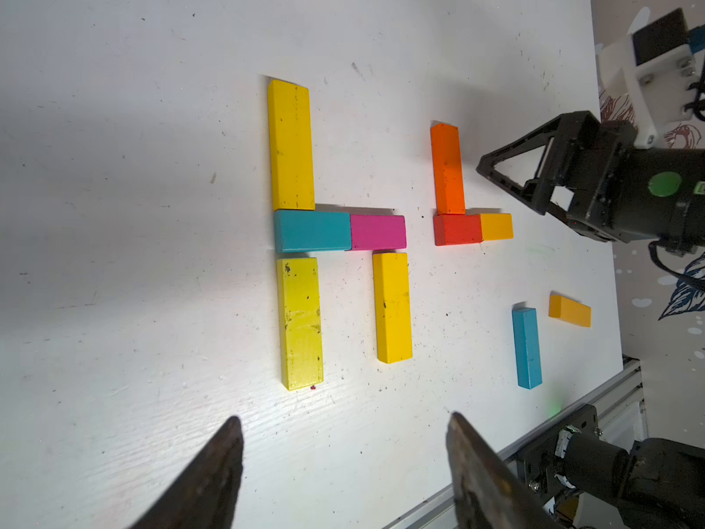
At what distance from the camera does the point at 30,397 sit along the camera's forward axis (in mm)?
149

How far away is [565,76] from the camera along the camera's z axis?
48.4cm

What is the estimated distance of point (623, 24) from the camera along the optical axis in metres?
0.559

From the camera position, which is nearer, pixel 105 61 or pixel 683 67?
pixel 105 61

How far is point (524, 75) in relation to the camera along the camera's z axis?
0.418 metres

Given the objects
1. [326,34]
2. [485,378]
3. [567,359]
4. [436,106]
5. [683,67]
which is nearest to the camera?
[683,67]

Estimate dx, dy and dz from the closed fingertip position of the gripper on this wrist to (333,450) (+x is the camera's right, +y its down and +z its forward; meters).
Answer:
(-0.013, 0.091, 0.144)

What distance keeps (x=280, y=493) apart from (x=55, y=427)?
0.472 feet

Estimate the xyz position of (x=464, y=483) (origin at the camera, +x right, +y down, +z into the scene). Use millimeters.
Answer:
(31, 56, 83)

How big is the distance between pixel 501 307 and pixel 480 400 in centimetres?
10.5

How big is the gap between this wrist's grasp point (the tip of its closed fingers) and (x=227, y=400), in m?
0.137

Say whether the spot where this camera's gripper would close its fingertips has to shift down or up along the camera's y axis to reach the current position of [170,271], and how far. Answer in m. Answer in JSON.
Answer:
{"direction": "up", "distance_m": 0.045}

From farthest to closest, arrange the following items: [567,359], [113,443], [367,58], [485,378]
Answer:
[567,359] → [485,378] → [367,58] → [113,443]

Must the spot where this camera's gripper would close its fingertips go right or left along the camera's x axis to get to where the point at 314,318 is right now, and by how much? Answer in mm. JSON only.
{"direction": "left", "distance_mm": 25}

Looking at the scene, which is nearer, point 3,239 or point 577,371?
point 3,239

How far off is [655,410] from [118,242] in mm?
851

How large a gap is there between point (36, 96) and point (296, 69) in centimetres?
16.4

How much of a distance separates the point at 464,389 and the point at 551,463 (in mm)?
187

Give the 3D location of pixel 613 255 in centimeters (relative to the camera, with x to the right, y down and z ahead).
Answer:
(51.1, -1.6, 59.8)

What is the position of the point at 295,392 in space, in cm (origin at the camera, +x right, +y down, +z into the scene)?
(-4.4, 9.1, 22.6)

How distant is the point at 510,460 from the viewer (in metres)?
0.365

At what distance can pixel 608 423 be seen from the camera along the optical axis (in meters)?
0.499

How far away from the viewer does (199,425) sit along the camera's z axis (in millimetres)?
190

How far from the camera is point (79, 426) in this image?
15.9 centimetres

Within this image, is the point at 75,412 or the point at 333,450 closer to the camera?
the point at 75,412

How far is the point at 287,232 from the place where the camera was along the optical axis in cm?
21.1

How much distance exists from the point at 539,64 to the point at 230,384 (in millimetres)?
561
